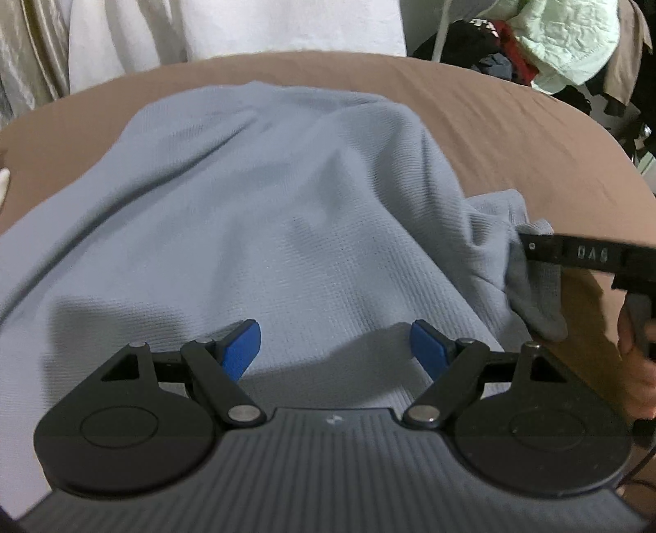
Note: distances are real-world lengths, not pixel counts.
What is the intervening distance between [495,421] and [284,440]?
0.151ft

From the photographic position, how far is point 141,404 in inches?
2.35

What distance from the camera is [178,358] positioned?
0.09 m

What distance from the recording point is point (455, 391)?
0.237ft

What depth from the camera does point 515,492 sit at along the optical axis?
0.118ft

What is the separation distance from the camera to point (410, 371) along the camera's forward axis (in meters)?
0.15

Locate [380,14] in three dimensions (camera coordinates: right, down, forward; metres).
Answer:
(0.085, -0.465, 0.396)

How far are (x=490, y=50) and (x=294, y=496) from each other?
855 mm

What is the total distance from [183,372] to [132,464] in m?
0.05

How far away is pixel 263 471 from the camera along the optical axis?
46mm

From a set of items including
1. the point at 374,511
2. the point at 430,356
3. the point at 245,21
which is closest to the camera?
the point at 374,511

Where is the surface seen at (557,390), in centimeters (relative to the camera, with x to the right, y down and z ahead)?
(5.9, 3.1, 6.0)

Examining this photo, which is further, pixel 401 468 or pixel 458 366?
pixel 458 366

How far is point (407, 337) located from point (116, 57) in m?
0.73

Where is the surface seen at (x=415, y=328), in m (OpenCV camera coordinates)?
(0.039, 0.026, 0.143)

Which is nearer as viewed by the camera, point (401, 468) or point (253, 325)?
point (401, 468)

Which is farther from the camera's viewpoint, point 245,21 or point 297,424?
point 245,21

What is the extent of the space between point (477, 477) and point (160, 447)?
2.39 inches

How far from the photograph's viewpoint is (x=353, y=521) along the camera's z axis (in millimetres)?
37

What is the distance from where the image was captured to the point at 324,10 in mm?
379

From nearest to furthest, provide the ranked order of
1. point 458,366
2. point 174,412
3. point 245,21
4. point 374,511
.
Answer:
point 374,511 < point 174,412 < point 458,366 < point 245,21

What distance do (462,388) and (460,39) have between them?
0.81m

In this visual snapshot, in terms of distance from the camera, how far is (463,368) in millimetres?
83
